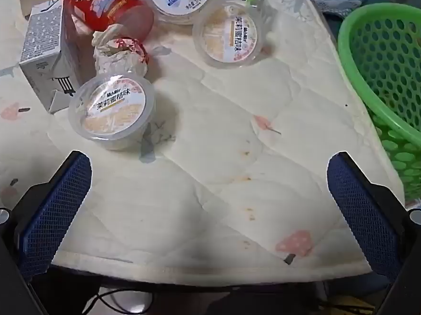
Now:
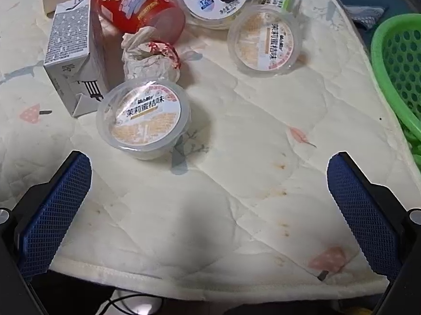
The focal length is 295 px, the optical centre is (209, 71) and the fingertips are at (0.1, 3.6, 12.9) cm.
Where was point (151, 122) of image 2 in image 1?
[118, 113]
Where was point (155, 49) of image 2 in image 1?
[122, 45]
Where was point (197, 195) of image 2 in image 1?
[165, 182]
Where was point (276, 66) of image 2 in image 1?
[241, 58]
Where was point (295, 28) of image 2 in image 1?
[259, 20]
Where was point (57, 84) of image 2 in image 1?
[33, 82]
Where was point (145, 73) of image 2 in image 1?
[113, 68]
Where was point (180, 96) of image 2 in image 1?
[146, 88]
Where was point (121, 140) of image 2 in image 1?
[91, 131]
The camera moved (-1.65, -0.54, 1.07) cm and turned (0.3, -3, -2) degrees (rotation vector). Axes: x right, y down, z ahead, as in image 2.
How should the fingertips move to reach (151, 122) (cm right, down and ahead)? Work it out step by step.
In image 1: (118, 113)
Lens distortion: too large to triangulate
Depth by eye ≈ 20.0 cm
Right of the camera = (x - centre x) · depth / focal length = (151 - 209) · 20.0 / 295 = -3.9 cm
Down from the camera = (y - centre y) · depth / focal length = (122 - 71) · 20.0 / 295 = 3.5 cm
Offset = (right, down, depth) - fingertips = (-3.9, 3.5, 20.0) - (0.1, 3.6, 12.9) = (-4.0, -0.1, 7.1) cm
If I closed now, would that point be between the fingertips? no
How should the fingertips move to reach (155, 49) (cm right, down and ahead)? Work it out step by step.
In image 1: (122, 45)
Lens distortion: too large to triangulate
Depth by eye ≈ 23.6 cm
Right of the camera = (x - centre x) · depth / focal length = (155 - 209) · 23.6 / 295 = -4.3 cm
Down from the camera = (y - centre y) · depth / focal length = (49 - 71) · 23.6 / 295 = -1.8 cm
Offset = (right, down, depth) - fingertips = (-4.3, -1.8, 23.6) - (0.1, 3.6, 12.9) = (-4.4, -5.4, 10.7) cm
If I closed now, would that point be between the fingertips? no
